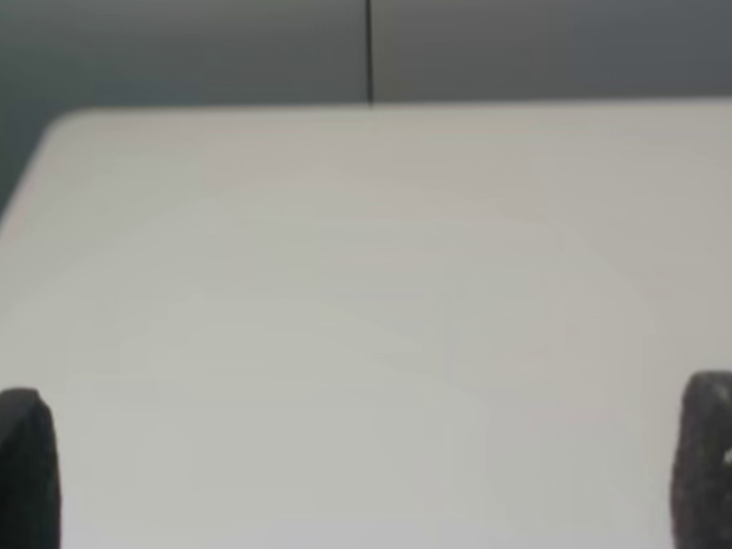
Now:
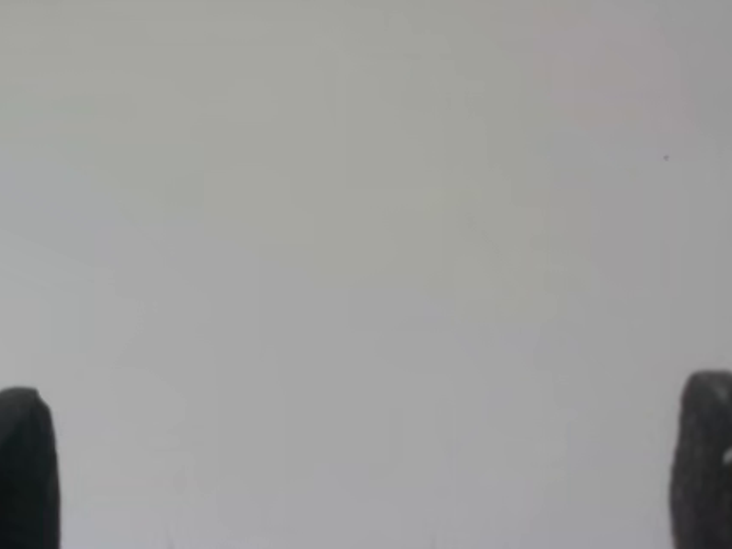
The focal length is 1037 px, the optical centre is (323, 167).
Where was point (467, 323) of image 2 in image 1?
[545, 531]
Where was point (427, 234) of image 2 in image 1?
[511, 451]
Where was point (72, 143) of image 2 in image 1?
[218, 363]
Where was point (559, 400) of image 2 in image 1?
out of view
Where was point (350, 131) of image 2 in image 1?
[446, 360]
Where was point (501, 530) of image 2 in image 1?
out of view
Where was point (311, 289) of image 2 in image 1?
[412, 494]
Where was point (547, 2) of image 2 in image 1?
[615, 255]
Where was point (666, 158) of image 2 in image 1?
hidden
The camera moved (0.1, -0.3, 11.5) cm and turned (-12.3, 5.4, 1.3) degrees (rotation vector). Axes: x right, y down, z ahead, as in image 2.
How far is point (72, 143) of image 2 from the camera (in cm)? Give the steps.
Same point in image 1: (218, 363)
Lens distortion: small
Corrected for the turn = (218, 363) rotated by (12.3, -5.4, -1.3) degrees = (122, 143)
Parallax in x = 122 - 72 = 50 px
Pixels from centre = 122 - 323 = -201 px
Depth = (focal length × move right - pixels from centre × move ahead) / parallax = (1037 × 0.1 - (-201) × 11.5) / 50 = (103.7 - (-2311.5)) / 50 = 2415.2 / 50 = 48.3 cm
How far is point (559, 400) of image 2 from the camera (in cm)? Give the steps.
Same point in image 1: out of view, so can't triangulate
Depth by eye ≈ 41.7 cm
